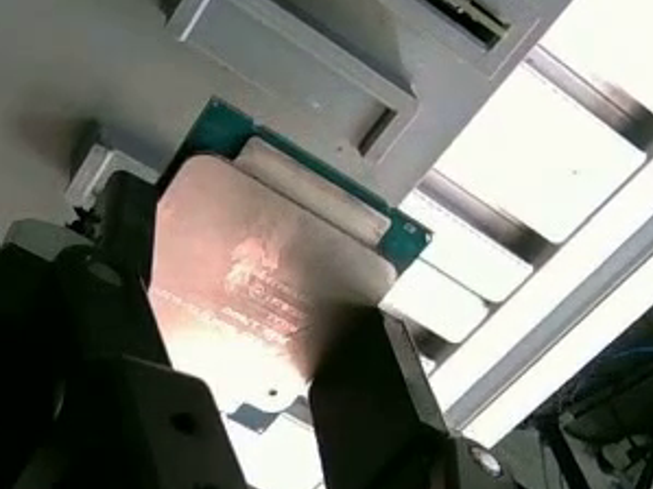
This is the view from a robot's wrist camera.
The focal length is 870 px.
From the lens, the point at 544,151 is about 9.2 inches away.
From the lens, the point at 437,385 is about 10.6 inches away.
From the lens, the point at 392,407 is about 5.2 inches away.
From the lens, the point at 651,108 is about 9.2 inches away.
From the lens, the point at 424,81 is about 8.4 inches away.
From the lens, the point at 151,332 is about 4.0 inches away.
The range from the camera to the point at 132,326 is 4.0 inches.
